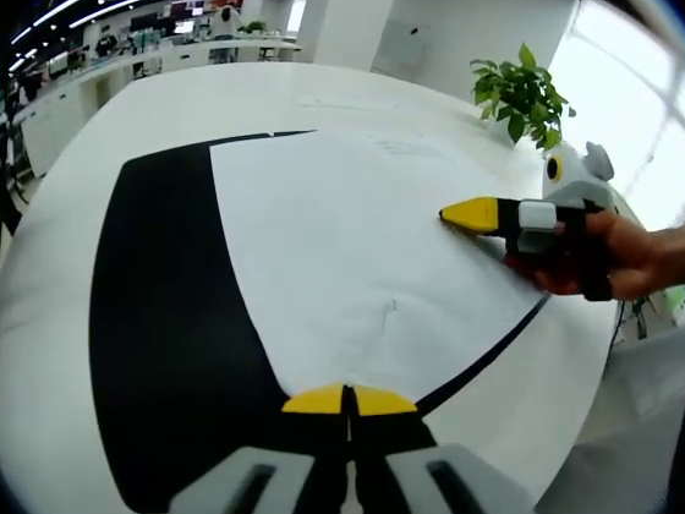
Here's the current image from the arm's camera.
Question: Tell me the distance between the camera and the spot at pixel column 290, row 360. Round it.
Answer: In camera coordinates, the spot at pixel column 290, row 360 has a depth of 0.12 m.

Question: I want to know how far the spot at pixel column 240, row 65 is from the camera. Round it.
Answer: In this image, the depth of the spot at pixel column 240, row 65 is roughly 0.63 m.

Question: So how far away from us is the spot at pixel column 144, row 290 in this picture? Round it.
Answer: Along the camera's viewing axis, the spot at pixel column 144, row 290 is 0.13 m out.

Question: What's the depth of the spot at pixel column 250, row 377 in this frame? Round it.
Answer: Along the camera's viewing axis, the spot at pixel column 250, row 377 is 0.11 m out.

